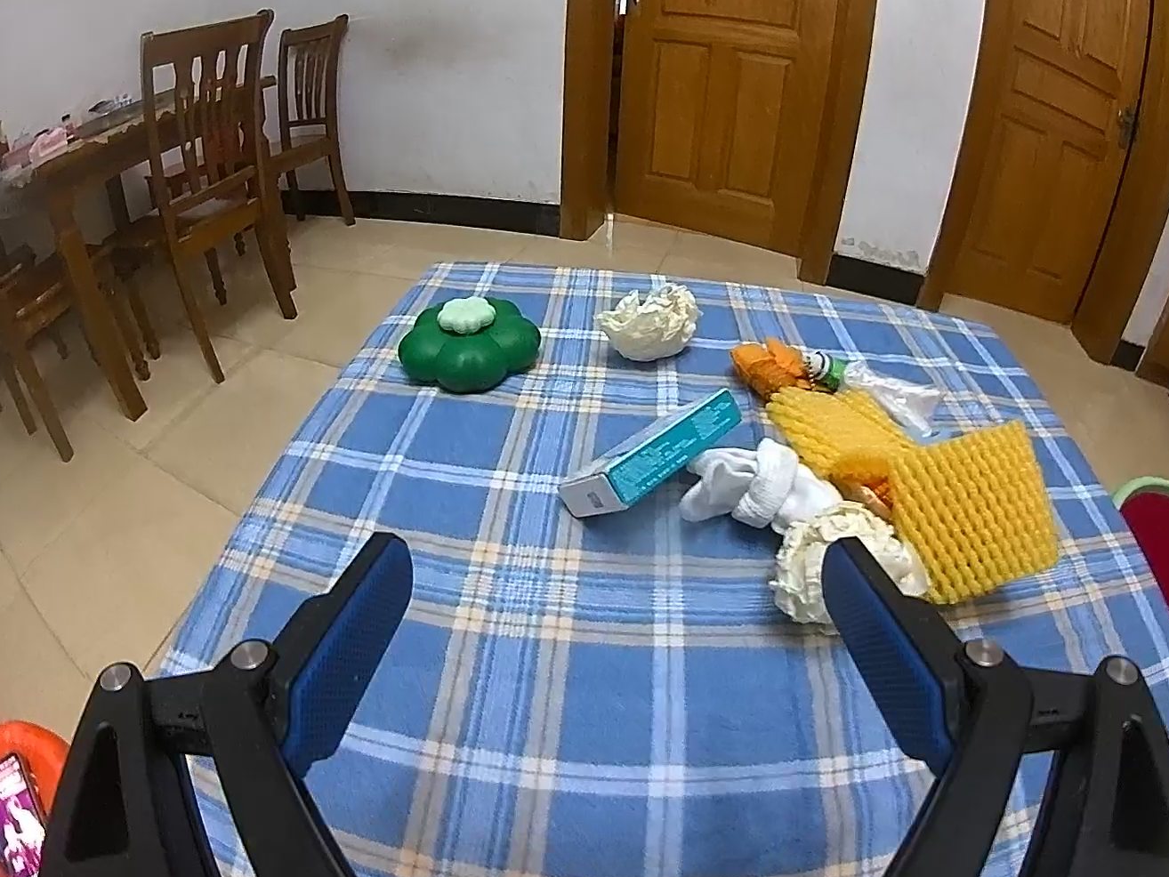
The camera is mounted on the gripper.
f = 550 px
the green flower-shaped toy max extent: 9.4 centimeters
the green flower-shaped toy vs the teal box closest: The teal box
